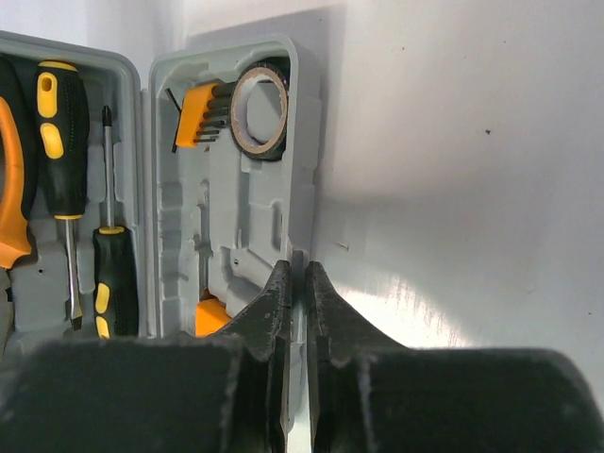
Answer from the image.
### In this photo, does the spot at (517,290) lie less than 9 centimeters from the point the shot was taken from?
No.

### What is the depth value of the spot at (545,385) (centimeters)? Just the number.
3.1

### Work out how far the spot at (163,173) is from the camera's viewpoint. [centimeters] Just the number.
22.4

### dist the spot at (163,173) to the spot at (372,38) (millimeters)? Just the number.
143

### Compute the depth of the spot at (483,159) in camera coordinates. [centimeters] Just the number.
12.5

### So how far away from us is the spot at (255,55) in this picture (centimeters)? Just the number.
16.6

